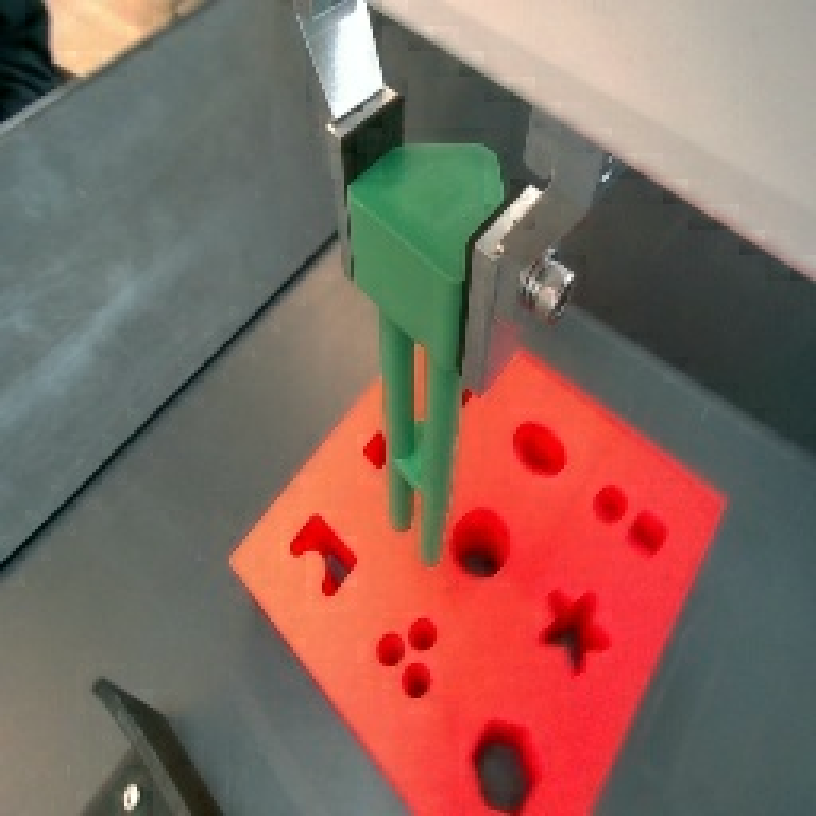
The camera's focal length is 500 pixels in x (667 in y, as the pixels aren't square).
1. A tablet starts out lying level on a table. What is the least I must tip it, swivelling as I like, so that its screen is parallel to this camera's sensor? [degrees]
36 degrees
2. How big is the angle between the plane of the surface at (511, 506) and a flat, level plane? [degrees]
0 degrees
